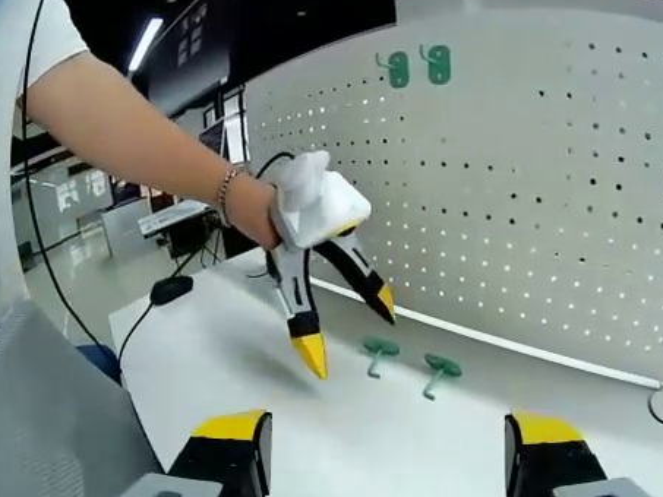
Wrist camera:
Tell me the distance between the camera and the black mouse at (169, 290).
a. 89.6 cm b. 54.6 cm c. 146.9 cm d. 33.3 cm
b.
Distance of the pegboard at (527, 176) from the lens?
a. 24.3 cm b. 38.5 cm c. 15.3 cm
a.
Tell me how far it is between the spot at (422, 372) and the black mouse at (169, 290).
a. 48.7 cm b. 154.0 cm c. 104.9 cm d. 71.4 cm
a.
The spot at (287, 417) is how far from the camera?
a. 44.9 cm b. 26.7 cm c. 126.3 cm d. 75.3 cm
b.
